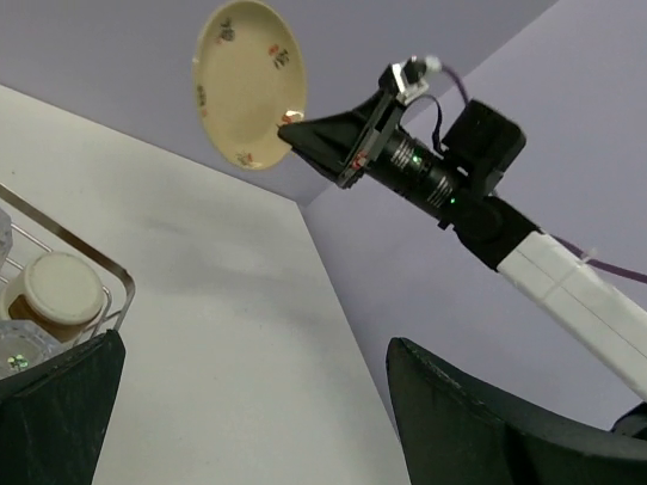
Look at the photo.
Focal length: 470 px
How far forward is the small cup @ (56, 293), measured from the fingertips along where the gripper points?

Close to 14.2 centimetres.

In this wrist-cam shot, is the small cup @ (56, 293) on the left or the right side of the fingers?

The small cup @ (56, 293)? left.

